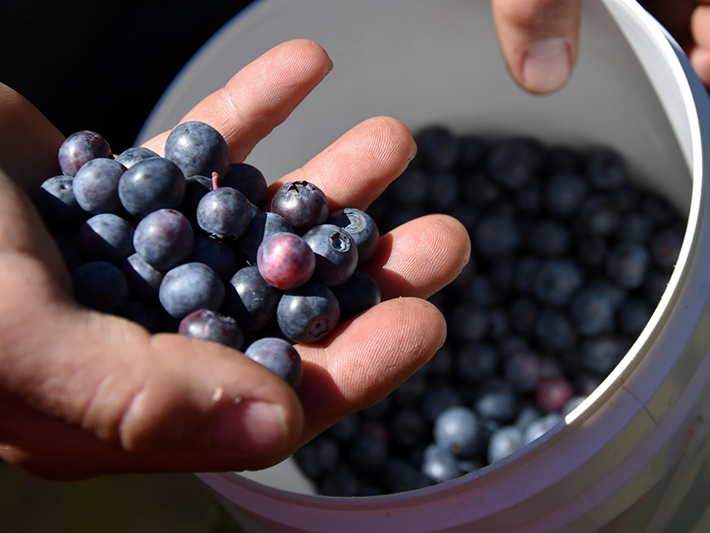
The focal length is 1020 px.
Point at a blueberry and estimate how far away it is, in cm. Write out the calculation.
Pixel: (198, 149)
Edge pixels: (168, 135), (229, 166)
Size in pixels = sqrt((229 - 168)**2 + (166 - 135)**2) = 68 px
True size ~ 1.7 cm
Depth = focal length * true size / size in pixels = 1020 * 1.7 / 68 = 25.5 cm
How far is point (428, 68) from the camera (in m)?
0.361
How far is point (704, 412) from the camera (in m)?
0.251
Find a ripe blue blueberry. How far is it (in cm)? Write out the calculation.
Pixel: (151, 186)
Edge pixels: (119, 198), (182, 176)
Size in pixels = sqrt((182 - 119)**2 + (198 - 176)**2) = 67 px
True size ~ 1.5 cm
Depth = focal length * true size / size in pixels = 1020 * 1.5 / 67 = 22.8 cm
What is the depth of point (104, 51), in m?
0.318
